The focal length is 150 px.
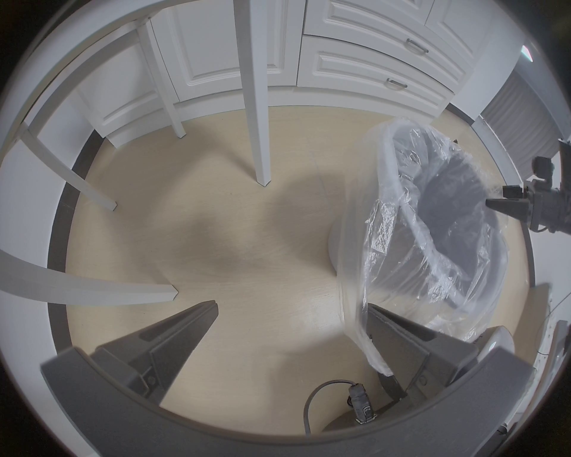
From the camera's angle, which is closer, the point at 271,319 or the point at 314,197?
the point at 271,319

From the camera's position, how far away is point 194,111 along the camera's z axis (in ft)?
1.389

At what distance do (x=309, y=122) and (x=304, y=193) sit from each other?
0.301 metres

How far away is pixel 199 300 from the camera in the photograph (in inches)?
10.85

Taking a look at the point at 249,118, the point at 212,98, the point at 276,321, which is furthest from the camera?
the point at 212,98

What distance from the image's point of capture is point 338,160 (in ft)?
1.342

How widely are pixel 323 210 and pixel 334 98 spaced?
485 mm

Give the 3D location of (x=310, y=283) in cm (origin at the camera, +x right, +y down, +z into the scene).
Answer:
(5.1, 11.0, 30.1)

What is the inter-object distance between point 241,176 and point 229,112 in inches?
12.90

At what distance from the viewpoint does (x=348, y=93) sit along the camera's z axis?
44.5 centimetres

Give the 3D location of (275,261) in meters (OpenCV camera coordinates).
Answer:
(-0.021, 0.066, 0.311)

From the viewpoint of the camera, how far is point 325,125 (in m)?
0.462

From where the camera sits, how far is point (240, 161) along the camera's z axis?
0.388 meters

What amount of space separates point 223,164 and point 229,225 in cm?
18.2

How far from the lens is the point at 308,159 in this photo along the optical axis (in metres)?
0.402

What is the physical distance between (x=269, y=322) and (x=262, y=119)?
1.164ft

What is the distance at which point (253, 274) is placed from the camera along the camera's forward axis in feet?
0.985

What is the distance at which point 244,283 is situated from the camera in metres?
0.293

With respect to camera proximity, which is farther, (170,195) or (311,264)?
(170,195)

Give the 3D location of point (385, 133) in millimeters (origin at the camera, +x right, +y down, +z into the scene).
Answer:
(92, -88, 112)

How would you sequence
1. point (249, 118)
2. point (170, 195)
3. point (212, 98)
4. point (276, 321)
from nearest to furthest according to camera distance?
point (249, 118), point (276, 321), point (170, 195), point (212, 98)

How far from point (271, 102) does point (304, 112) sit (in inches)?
5.07
